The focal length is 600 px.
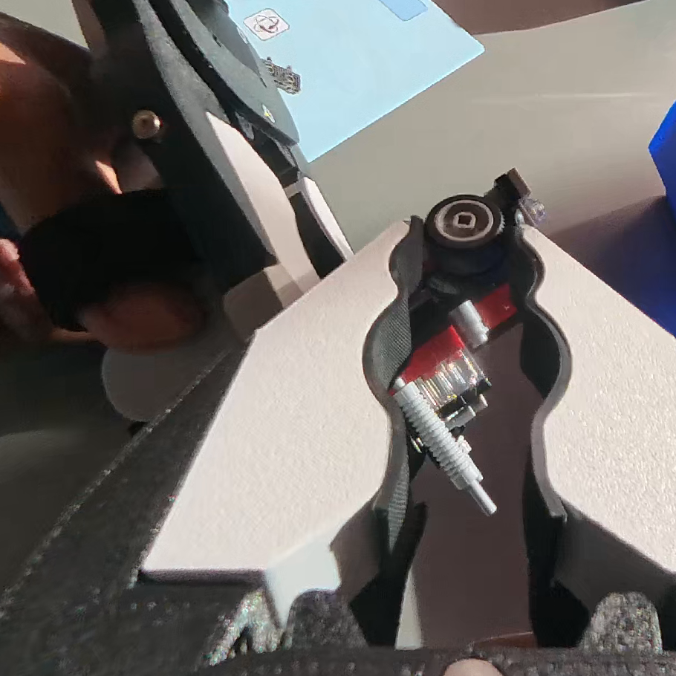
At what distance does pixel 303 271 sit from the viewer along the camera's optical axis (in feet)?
0.48

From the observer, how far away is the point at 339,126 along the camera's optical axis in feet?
0.86

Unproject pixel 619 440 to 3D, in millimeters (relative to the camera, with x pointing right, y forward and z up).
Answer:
(38, 74, -14)

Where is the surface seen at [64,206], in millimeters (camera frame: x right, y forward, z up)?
(-58, 150, 31)

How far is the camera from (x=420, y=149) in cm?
25.8

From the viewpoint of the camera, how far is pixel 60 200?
15.0 cm

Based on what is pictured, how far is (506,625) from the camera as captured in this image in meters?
0.19

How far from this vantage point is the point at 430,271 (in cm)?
15.0

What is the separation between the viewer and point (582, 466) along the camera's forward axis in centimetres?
7.2

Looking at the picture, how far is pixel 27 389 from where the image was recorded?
227 millimetres

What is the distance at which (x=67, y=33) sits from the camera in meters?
0.28
